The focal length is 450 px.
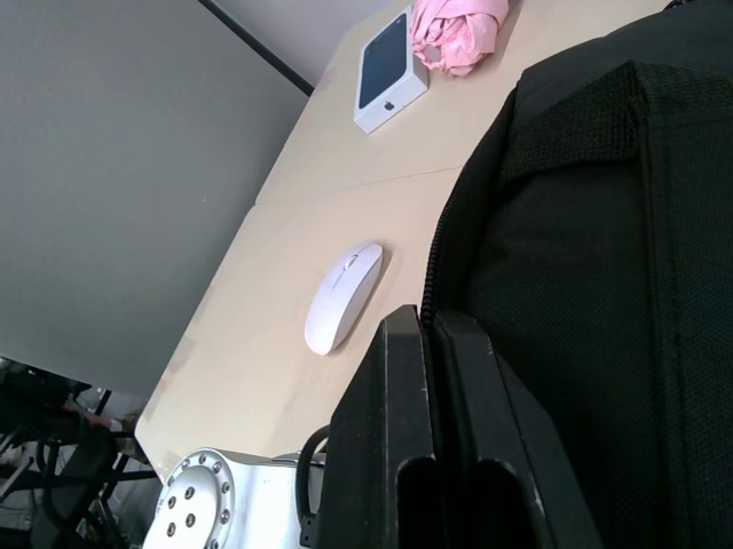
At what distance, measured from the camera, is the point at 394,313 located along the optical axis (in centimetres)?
9.1

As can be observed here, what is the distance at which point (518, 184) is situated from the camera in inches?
5.13

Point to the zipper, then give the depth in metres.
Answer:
(436, 248), 0.105 metres

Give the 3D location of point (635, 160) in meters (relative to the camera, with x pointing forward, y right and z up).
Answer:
(0.108, 0.065, 0.027)

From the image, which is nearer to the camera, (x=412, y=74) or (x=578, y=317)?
(x=578, y=317)

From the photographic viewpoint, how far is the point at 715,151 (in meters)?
0.095

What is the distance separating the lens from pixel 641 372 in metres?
0.084

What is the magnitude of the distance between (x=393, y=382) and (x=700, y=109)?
0.096 metres

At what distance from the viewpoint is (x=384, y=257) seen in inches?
15.83

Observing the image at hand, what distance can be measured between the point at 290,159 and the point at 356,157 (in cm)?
21.8

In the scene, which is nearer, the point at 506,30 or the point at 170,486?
the point at 170,486

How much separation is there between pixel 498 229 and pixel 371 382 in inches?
2.86

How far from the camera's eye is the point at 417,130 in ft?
1.537

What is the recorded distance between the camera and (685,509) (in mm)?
70

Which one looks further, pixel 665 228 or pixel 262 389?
pixel 262 389

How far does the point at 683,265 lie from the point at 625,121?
45 mm

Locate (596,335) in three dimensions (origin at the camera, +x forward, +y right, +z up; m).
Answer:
(0.093, 0.048, -0.013)

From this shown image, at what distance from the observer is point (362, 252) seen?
1.357 feet
